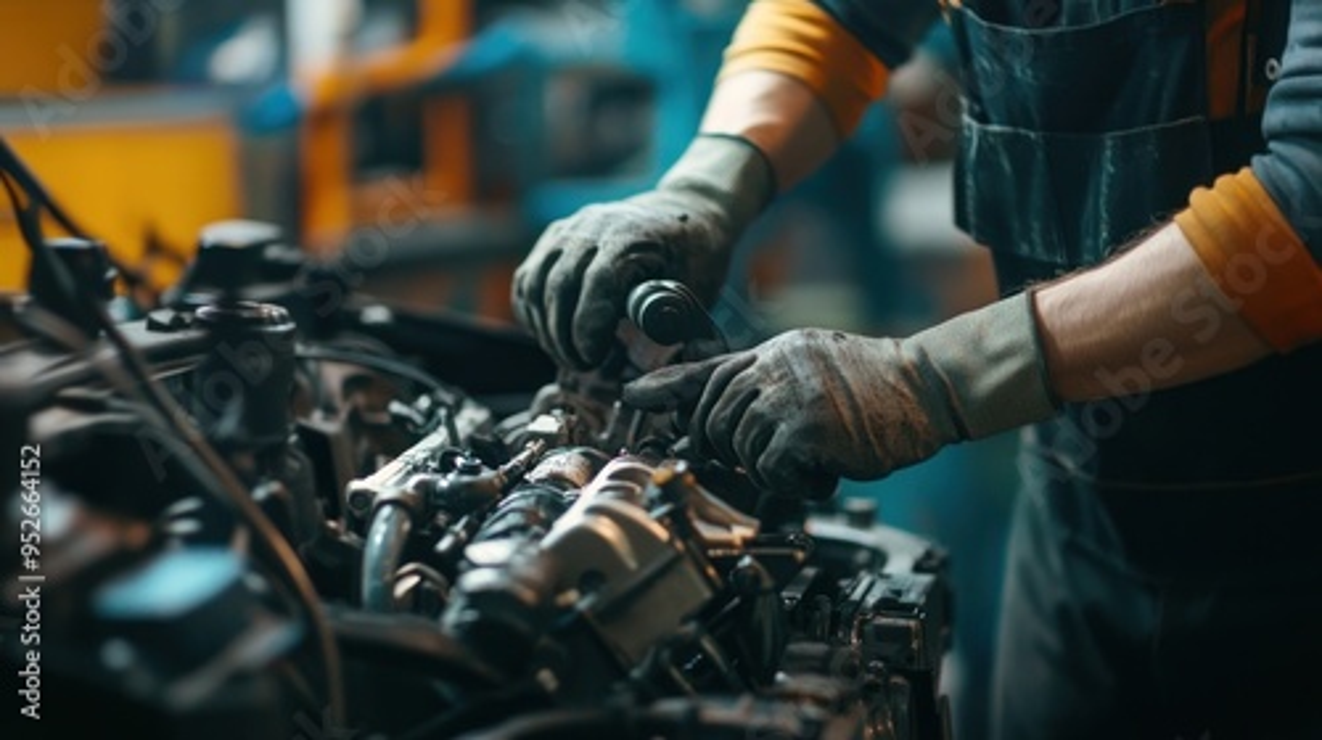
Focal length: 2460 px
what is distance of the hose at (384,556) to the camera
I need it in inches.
49.2 inches.
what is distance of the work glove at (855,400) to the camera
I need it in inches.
52.2 inches.
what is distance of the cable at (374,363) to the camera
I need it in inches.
61.9 inches.
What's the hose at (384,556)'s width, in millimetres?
19 millimetres.
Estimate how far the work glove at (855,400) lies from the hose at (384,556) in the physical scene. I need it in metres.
0.269 metres.
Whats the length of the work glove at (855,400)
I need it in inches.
8.9 inches.
